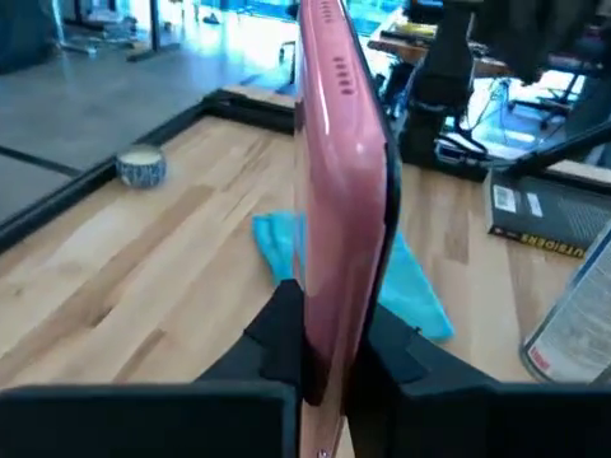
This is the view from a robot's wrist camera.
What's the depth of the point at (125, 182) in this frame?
Around 51.2 cm.
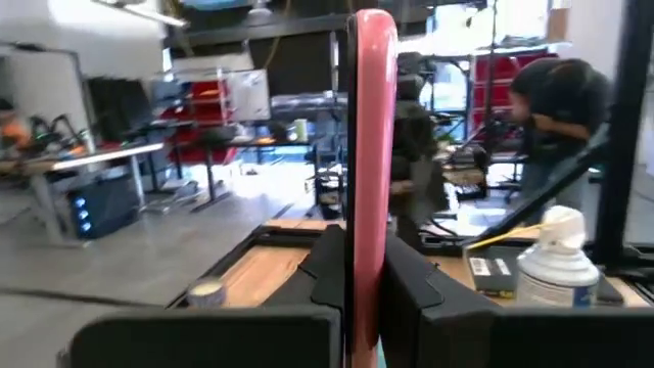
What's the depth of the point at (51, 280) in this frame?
Around 254.2 cm.
